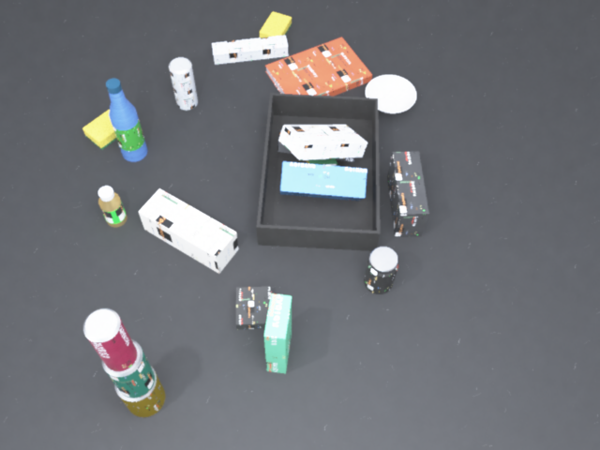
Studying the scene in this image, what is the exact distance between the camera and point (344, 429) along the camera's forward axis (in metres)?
1.238

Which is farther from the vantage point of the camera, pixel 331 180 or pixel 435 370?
pixel 331 180

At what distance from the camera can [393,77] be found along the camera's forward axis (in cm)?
167.6

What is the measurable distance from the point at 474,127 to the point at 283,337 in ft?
2.631

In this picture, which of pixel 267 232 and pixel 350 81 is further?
pixel 350 81

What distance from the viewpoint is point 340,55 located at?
5.661ft

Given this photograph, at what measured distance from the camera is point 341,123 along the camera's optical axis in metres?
1.628

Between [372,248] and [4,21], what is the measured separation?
1207mm

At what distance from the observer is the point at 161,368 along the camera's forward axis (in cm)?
129.5

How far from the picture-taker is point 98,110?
1.643 metres

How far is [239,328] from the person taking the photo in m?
1.335

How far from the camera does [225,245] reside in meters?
1.360

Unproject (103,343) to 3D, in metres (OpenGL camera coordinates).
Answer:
(-0.282, -0.171, -0.945)

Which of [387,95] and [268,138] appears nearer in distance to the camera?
[268,138]

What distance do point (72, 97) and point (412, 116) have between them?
2.816ft

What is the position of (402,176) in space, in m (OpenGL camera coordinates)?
(0.223, 0.105, -1.430)

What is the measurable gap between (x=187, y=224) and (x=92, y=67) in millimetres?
613
